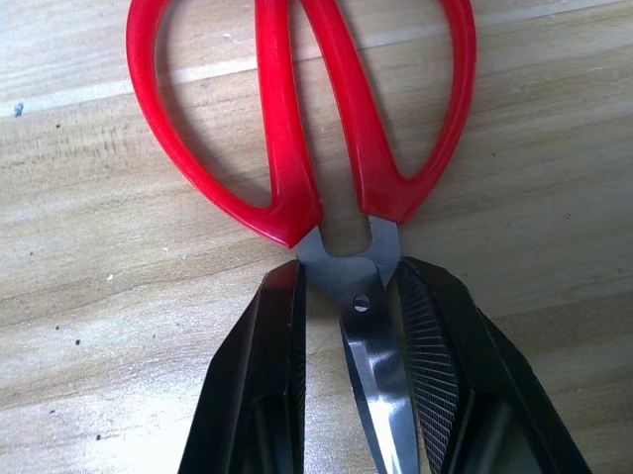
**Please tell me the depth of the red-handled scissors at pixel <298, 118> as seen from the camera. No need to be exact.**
About 10 centimetres.

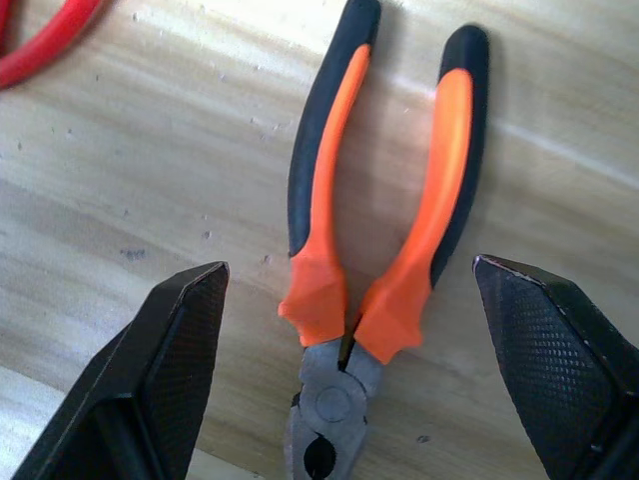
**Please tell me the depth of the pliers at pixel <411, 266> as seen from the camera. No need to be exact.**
About 11 centimetres.

